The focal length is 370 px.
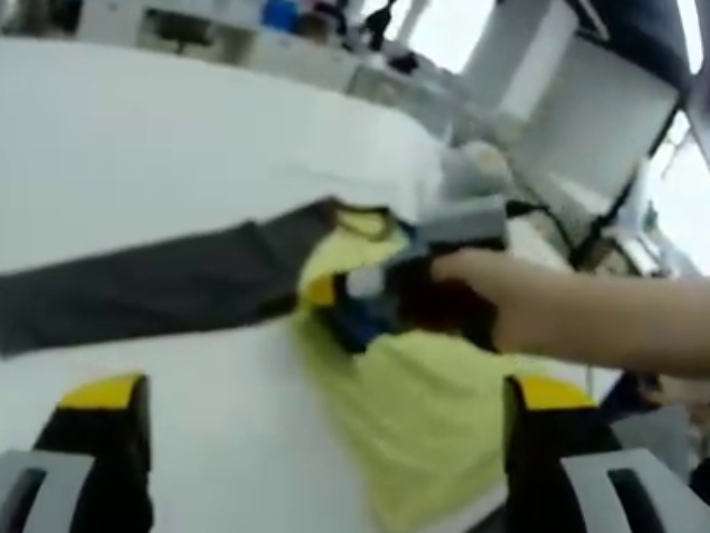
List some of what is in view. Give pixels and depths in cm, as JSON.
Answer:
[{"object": "grey sleeve", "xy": [130, 301], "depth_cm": 28.5}]

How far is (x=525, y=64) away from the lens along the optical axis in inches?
142.37

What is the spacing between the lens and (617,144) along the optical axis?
3747 millimetres

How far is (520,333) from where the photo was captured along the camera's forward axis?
228mm

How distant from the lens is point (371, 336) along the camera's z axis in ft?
1.121

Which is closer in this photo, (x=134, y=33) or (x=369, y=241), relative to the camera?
(x=369, y=241)

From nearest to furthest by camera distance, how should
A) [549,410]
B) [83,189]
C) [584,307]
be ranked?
[549,410] → [584,307] → [83,189]

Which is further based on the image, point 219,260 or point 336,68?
point 336,68

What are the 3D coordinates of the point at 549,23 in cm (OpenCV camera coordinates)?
(247.7, -283.6, 329.5)

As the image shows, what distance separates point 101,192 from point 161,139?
7.24 inches

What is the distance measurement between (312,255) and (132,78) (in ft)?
1.961

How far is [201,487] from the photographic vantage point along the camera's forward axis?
0.209 meters

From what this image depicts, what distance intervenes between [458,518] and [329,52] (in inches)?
104.19

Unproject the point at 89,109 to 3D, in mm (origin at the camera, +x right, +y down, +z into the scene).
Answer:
(-451, -256, 463)

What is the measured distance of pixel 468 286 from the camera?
0.794 ft

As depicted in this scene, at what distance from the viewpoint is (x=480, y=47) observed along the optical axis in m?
4.035

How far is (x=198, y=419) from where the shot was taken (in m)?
0.247

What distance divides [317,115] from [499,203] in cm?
77.1
